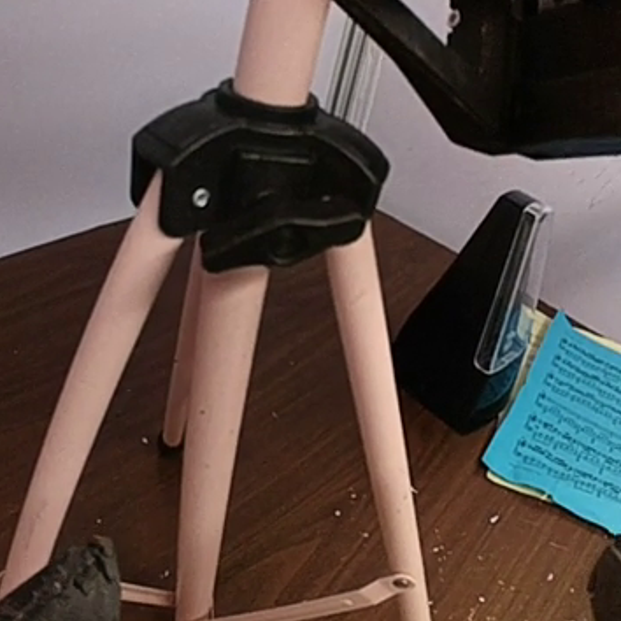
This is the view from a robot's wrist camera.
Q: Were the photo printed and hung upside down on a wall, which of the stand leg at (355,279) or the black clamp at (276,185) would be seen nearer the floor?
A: the black clamp
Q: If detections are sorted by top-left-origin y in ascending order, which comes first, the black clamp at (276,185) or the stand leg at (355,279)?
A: the black clamp
